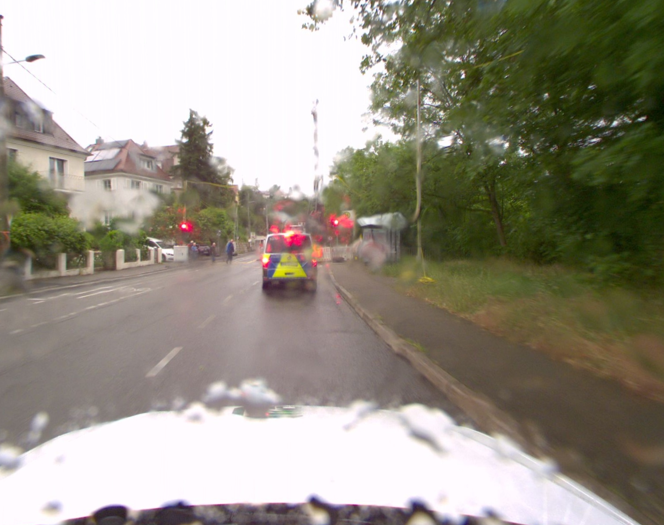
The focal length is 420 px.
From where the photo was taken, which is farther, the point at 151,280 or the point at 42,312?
the point at 151,280

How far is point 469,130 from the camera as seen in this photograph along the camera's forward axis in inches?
282

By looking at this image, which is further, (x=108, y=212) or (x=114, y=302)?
(x=108, y=212)

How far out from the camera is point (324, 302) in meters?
11.3

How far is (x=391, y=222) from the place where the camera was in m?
22.0

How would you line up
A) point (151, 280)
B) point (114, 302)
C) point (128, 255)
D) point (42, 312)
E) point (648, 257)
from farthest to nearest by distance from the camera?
1. point (128, 255)
2. point (151, 280)
3. point (114, 302)
4. point (42, 312)
5. point (648, 257)

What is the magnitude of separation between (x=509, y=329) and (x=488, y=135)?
2786 mm

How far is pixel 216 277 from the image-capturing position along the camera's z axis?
18446mm

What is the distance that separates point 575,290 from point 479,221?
19596 millimetres

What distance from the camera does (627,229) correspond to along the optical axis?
6.90 metres

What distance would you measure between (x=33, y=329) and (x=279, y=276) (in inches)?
305

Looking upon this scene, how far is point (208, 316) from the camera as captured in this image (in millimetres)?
8566

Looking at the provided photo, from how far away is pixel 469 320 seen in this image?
24.8ft

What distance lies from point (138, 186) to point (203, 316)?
3974 cm

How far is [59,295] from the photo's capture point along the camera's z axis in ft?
36.5

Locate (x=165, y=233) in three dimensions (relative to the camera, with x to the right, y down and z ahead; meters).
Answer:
(-14.41, -2.44, 34.44)

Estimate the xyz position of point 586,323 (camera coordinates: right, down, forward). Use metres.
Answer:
(3.17, 0.76, 6.13)

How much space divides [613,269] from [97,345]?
7409mm

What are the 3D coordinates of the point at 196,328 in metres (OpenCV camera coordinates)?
(-2.48, 1.18, 7.40)

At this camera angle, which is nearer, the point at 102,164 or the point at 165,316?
the point at 165,316

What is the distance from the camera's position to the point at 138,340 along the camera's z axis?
20.7 ft

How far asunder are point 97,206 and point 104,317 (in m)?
37.0

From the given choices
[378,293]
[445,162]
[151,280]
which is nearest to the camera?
[378,293]
